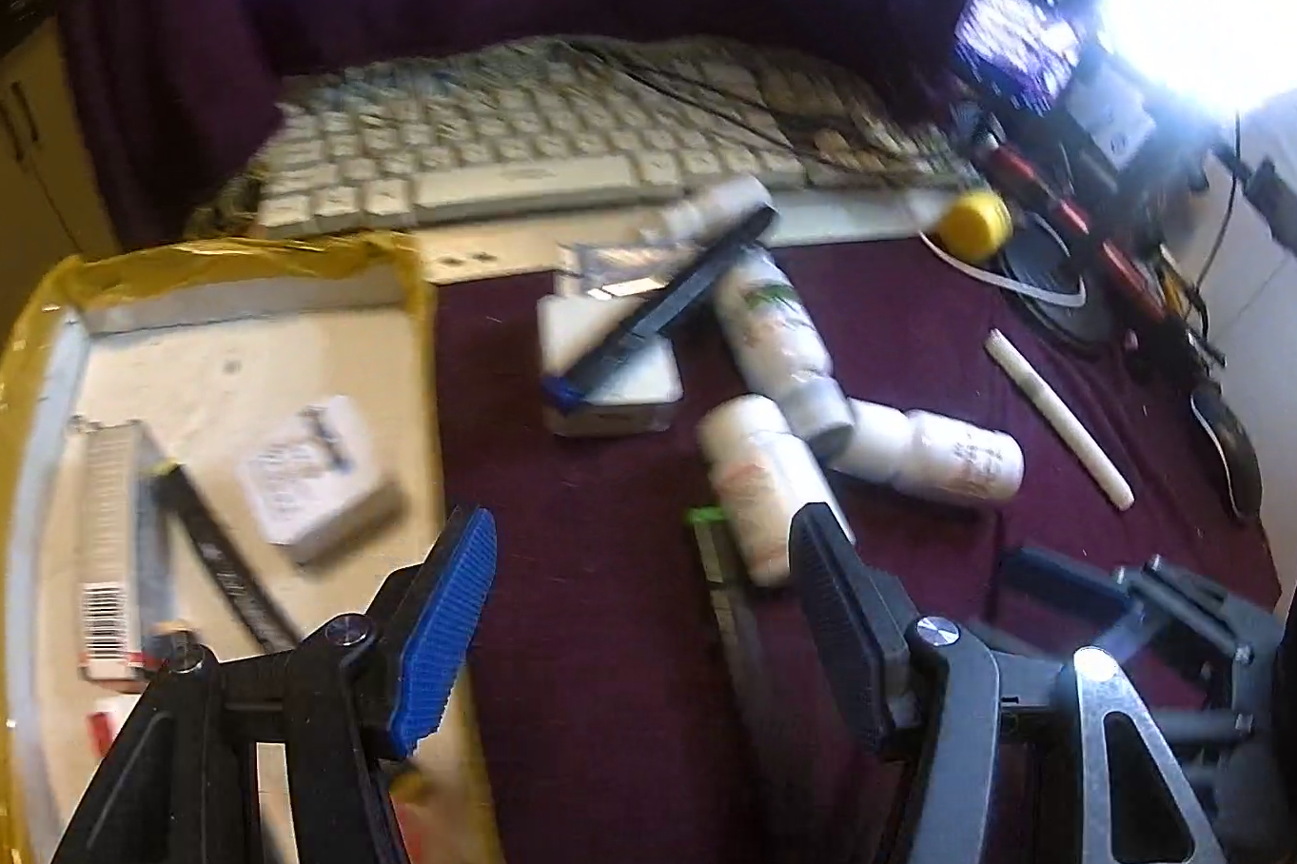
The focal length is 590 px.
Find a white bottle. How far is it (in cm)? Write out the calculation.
Pixel: (758, 484)
Edges: (721, 508), (817, 464)
Apparent size = sqrt((817 - 721)^2 + (508 - 464)^2) = 106 px
Real size ≈ 3.5 cm
Distance from the camera = focal length * real size / apparent size = 590 * 3.5 / 106 = 19.5 cm
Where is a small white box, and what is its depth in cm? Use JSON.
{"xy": [321, 475], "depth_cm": 16.4}
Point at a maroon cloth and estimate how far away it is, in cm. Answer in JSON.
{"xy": [597, 675], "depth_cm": 16.8}
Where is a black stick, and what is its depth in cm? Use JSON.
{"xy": [682, 294], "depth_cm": 22.1}
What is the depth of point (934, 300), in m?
0.296
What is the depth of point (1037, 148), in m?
0.369
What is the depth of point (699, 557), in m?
0.197
